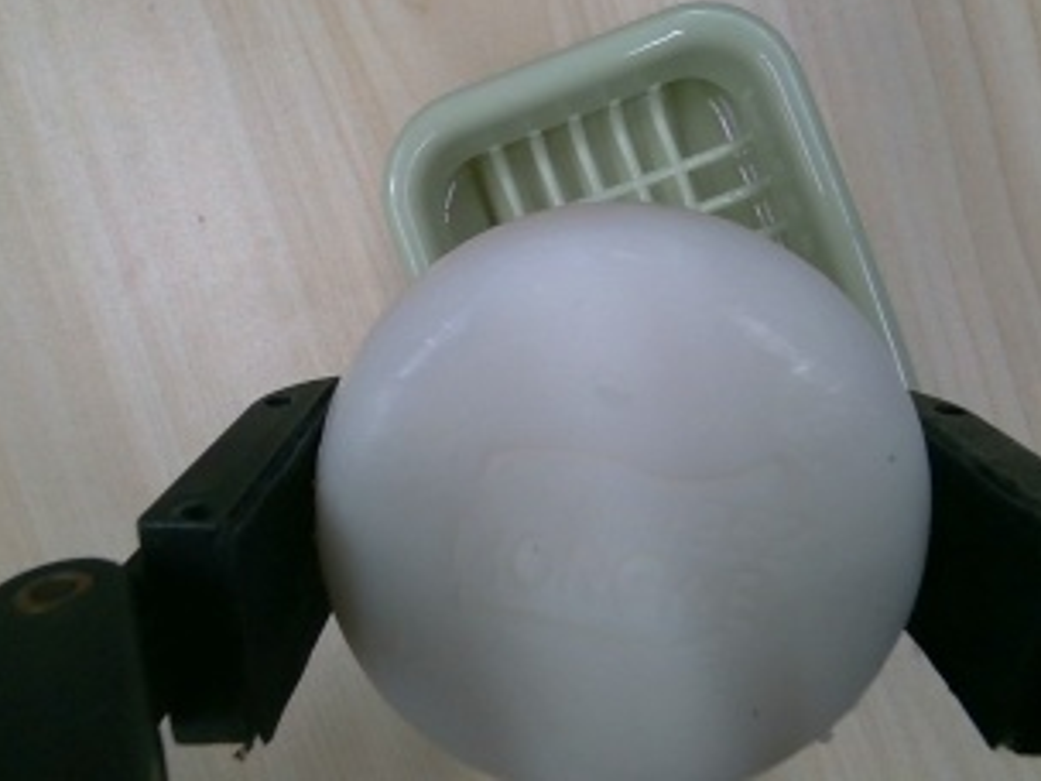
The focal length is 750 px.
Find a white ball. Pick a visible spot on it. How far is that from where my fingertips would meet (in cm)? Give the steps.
Where the fingertips would meet: pixel (585, 412), depth ≈ 11.2 cm
White ball: pixel (624, 481), depth ≈ 6.8 cm
Forward = object depth - fingertip depth = 6.8 - 11.2 = -4.4 cm
Right of the fingertips ≈ 0.0 cm
Down from the fingertips ≈ 0.4 cm
Straight-line distance = √(forward² + right² + down²) = √((-4.4)² + 0.0² + 0.4²) = 4.4 cm
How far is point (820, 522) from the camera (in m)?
0.069
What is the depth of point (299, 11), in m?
0.173
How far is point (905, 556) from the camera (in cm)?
7.2
